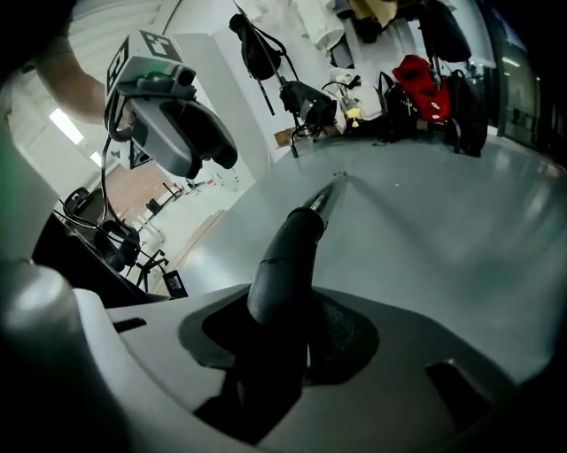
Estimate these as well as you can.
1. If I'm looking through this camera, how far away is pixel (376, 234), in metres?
0.311
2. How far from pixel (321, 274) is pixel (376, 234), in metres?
0.182
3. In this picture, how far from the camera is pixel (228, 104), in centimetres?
95.6
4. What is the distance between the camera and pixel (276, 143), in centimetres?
140.8
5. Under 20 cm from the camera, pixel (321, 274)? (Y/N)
N
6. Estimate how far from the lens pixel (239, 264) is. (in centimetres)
41.9
